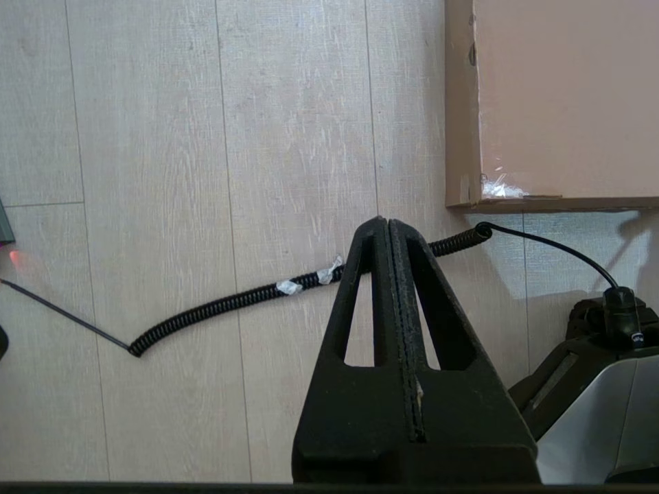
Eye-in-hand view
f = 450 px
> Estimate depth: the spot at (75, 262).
0.668 metres
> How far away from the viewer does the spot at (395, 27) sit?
0.643 metres
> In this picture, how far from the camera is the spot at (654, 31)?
0.472 metres
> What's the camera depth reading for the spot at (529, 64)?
0.481 metres
